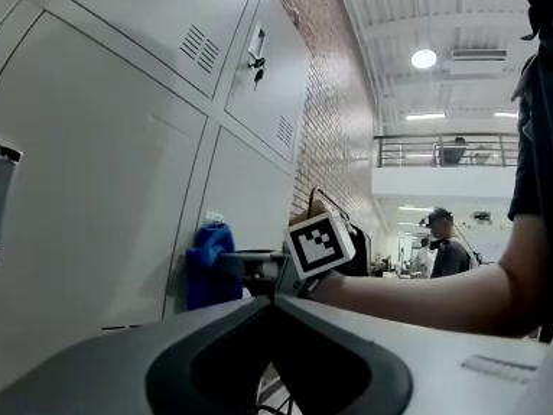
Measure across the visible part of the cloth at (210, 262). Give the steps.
Real size ~ 7.3 cm
Edge pixels: (185, 266), (236, 260)
Size in pixels = sqrt((236 - 185)**2 + (266 - 260)**2) = 51 px
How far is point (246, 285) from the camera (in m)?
0.322
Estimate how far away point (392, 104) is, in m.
4.974
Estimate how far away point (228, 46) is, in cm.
36.4
